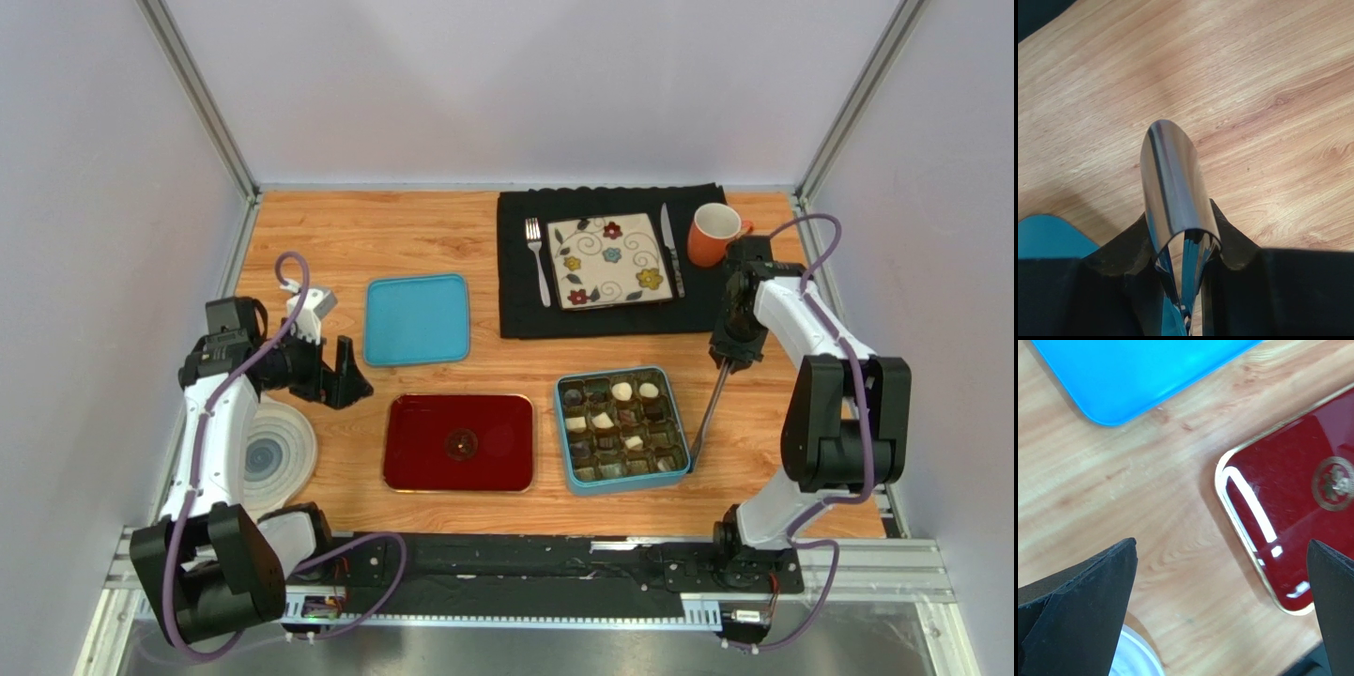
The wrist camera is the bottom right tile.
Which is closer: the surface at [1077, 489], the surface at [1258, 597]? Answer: the surface at [1077, 489]
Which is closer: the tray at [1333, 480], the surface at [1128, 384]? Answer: the surface at [1128, 384]
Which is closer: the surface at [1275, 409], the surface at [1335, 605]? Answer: the surface at [1335, 605]
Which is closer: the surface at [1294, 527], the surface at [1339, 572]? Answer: the surface at [1339, 572]
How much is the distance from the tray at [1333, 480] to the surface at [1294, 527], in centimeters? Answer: about 6.5 centimetres
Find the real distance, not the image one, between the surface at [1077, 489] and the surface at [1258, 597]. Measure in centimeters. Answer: about 18.7 centimetres
